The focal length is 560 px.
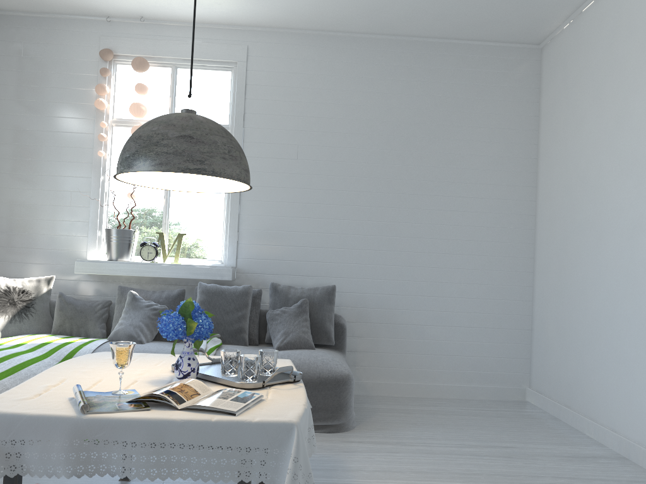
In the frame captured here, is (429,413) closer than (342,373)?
No

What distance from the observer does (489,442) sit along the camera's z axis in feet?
13.7

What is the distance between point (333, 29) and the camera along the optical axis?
18.7 ft

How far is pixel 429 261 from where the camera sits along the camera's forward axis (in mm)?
5729

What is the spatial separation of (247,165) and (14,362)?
8.00 feet

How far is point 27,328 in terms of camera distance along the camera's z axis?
4.88 meters

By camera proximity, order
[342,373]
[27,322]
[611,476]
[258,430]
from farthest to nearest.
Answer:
[27,322] → [342,373] → [611,476] → [258,430]

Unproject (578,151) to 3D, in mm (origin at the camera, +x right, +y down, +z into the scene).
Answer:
(2256, -888, 4932)

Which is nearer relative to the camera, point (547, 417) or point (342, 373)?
point (342, 373)

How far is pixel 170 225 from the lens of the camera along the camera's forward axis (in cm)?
570

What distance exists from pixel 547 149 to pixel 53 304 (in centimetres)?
498

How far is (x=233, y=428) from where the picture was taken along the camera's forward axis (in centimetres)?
184

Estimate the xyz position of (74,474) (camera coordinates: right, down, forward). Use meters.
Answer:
(-0.79, 0.71, 1.78)

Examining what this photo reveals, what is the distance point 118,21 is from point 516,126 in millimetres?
4211

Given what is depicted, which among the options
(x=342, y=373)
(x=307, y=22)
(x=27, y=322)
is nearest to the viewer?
(x=342, y=373)

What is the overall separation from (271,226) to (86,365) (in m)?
3.13

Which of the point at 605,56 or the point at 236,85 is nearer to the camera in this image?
the point at 605,56

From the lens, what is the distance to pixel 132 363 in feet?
9.22

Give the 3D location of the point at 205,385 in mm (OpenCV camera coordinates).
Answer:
(-473, 536, 2250)

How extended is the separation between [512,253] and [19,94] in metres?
5.24

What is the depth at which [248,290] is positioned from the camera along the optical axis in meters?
5.11

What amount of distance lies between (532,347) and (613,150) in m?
2.20

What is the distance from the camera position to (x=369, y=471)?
3.46 meters
